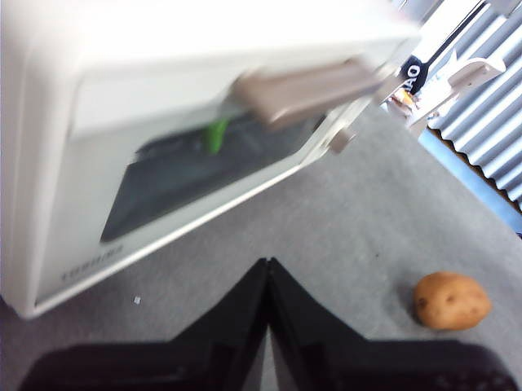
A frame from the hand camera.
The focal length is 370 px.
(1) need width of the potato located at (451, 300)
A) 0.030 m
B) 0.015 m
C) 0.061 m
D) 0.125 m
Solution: C)
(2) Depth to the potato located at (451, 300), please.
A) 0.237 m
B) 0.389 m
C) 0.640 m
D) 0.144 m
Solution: B)
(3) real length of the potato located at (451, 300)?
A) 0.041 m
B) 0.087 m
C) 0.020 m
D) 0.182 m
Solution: B)
